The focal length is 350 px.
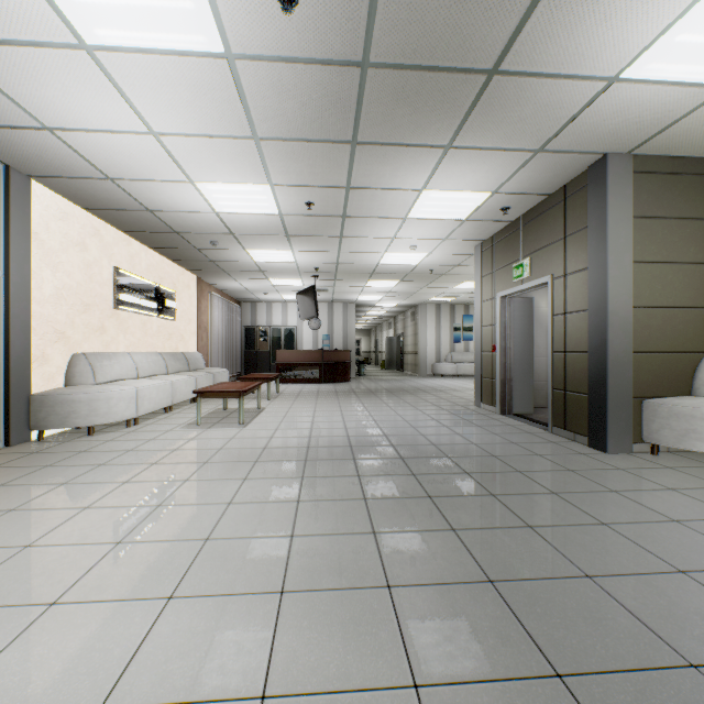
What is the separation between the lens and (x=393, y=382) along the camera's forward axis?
1297 centimetres

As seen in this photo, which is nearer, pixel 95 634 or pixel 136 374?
pixel 95 634

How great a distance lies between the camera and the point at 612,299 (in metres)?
3.85

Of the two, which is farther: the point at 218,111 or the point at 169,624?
the point at 218,111

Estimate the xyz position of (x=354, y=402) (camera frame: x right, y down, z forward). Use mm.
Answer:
(61, 1115, 7840)

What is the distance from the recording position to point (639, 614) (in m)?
1.50

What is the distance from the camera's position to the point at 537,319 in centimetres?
716

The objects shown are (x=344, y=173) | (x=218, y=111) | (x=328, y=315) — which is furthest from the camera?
(x=328, y=315)

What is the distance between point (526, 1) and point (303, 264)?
696 centimetres

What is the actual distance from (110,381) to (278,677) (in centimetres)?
569

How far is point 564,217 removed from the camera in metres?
4.57

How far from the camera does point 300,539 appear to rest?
209 centimetres

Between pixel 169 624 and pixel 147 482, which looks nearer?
pixel 169 624

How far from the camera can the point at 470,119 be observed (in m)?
3.29

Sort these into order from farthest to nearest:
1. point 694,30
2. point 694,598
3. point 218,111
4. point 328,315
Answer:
point 328,315 > point 218,111 > point 694,30 > point 694,598

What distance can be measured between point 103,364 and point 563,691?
21.0 ft

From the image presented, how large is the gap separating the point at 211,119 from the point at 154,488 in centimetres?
333

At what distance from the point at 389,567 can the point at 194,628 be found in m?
0.93

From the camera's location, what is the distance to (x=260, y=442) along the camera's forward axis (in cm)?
432

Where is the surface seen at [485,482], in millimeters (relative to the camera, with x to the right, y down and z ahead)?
(1143, 1115, 3010)

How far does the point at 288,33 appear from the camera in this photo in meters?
2.41

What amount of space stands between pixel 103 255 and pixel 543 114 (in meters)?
6.53

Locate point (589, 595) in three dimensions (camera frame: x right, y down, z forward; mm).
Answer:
(1084, 1115, 1610)
